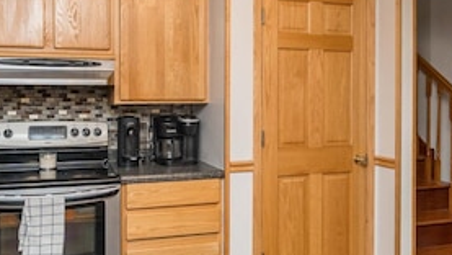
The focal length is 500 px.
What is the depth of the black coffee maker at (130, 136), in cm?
332.6
